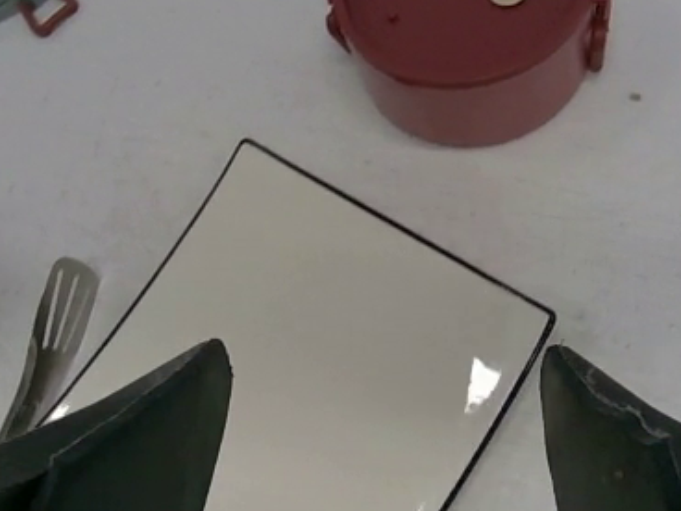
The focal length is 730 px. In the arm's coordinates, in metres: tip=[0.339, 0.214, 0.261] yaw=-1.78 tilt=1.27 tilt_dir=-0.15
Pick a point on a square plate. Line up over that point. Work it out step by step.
Square plate: at (382, 356)
Spot straight below the gripper: (492, 487)
Gap right in the image: about -0.054 m
Gap up in the image: about 0.067 m
Image right, in the arm's axes = (cos(yaw), sin(yaw)) = (cos(-1.78), sin(-1.78)) = (-0.208, -0.978)
Image up, in the arm's axes = (-sin(yaw), cos(yaw)) = (0.978, -0.208)
Move = gap right * image right + gap up * image up = -0.054 * (-0.208, -0.978) + 0.067 * (0.978, -0.208) = (0.077, 0.039) m
New position = tip + move = (0.339, 0.214) + (0.077, 0.039) = (0.416, 0.253) m
Distance to move = sqrt(0.077^2 + 0.039^2) = 0.086 m
Lined up already (within 0.02 m)? 0.086 >= 0.02, so no
